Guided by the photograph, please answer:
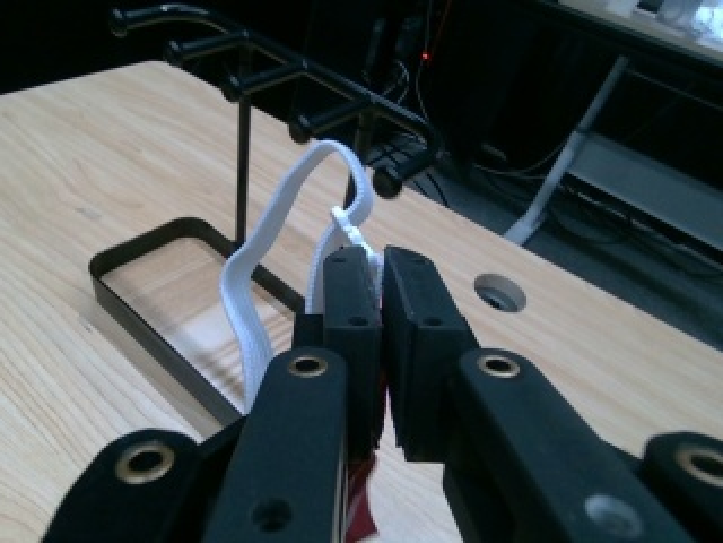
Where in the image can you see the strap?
(238, 290)

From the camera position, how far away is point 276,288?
0.371 meters

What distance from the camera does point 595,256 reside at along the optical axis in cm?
176.4

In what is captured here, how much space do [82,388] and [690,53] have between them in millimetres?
1089

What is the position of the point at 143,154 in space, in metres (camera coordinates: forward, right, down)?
(0.489, -0.223, -0.119)

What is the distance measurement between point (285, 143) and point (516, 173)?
1.577m

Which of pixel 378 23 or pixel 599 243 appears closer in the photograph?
pixel 378 23

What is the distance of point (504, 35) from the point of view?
4.936ft

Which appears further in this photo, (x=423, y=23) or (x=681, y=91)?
(x=423, y=23)

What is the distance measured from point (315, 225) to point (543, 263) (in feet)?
0.761

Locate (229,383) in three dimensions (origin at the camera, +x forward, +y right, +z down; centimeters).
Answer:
(31.3, -8.6, 7.2)

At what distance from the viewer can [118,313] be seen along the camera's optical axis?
327mm

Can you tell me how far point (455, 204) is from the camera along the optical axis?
178.7 cm

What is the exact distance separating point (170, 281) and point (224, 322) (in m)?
0.056

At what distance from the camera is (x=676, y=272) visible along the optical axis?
1.812m

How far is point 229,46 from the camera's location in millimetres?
261

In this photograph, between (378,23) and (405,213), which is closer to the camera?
(405,213)

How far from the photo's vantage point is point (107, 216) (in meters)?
0.413
